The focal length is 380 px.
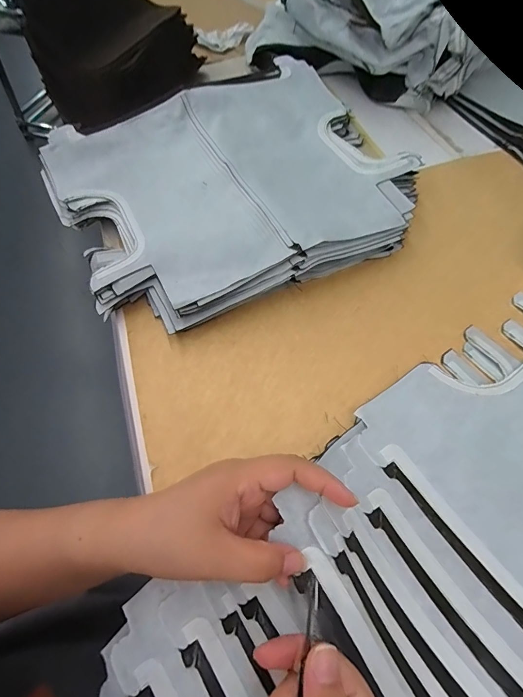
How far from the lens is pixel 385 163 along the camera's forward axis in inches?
16.49

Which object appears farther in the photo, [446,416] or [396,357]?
[396,357]

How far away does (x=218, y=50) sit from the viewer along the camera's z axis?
0.67 meters

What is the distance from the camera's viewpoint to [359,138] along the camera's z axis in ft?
1.69

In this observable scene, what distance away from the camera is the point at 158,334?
360 millimetres

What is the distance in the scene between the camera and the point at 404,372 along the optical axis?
0.34 m

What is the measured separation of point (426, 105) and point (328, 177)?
0.888ft

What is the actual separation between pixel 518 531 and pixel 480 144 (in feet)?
1.58

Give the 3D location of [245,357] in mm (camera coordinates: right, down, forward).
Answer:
(-14, 9, 344)

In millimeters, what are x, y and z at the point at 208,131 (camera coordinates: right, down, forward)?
(-62, -254, 439)

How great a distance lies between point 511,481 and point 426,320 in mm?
156

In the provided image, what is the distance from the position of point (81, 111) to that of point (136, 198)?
0.18 m

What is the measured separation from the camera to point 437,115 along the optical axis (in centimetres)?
54.2

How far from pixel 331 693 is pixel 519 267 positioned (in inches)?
16.20

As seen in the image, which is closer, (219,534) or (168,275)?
(219,534)

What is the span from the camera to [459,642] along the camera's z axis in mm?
230

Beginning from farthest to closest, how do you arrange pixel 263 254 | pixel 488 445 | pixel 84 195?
pixel 84 195 → pixel 263 254 → pixel 488 445

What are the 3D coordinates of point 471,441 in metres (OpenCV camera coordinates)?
(0.166, 0.074, 0.298)

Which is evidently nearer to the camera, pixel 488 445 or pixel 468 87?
pixel 488 445

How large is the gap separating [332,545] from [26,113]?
2.53 meters

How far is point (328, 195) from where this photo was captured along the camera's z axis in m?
0.39

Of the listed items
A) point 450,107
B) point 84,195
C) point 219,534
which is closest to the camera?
point 219,534

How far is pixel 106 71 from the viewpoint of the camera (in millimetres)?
452
